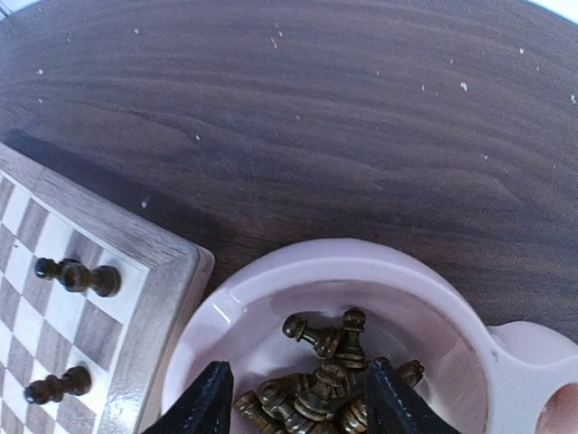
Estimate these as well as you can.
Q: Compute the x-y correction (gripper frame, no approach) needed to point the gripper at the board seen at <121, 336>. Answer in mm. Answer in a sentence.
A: Aligning the claw with the board seen at <121, 336> in the end effector's frame takes 90 millimetres left and 23 millimetres down.
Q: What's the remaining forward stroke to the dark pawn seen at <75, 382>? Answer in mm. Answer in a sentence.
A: Only counting the approach direction, the dark pawn seen at <75, 382> is forward of the fingertip plane by 8 millimetres.
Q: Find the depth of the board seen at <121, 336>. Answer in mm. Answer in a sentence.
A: The distance from the camera to the board seen at <121, 336> is 132 millimetres.
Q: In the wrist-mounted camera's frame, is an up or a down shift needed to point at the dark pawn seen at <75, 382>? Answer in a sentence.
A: Going by the hand-eye camera, the hand must shift toward the dark pawn seen at <75, 382> down.
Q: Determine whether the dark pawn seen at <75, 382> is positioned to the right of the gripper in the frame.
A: No.
